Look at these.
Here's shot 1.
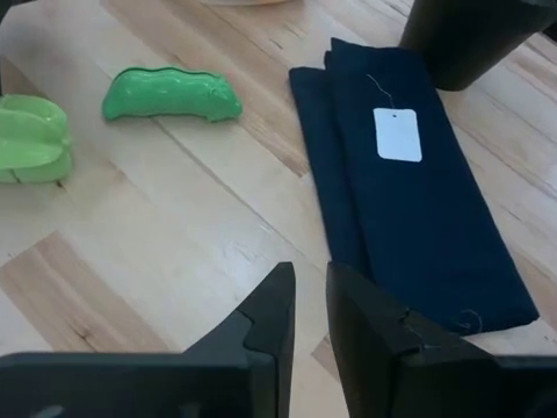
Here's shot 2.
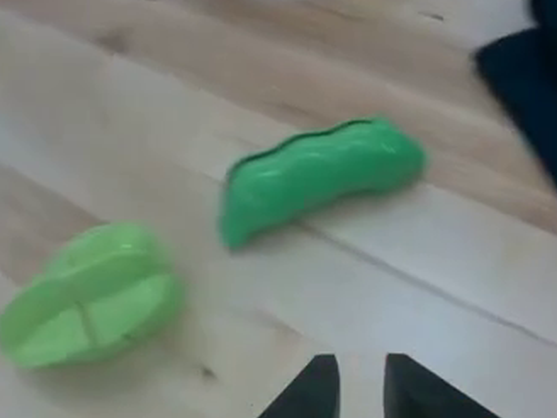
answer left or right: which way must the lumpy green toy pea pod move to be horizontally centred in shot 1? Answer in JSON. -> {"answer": "right"}
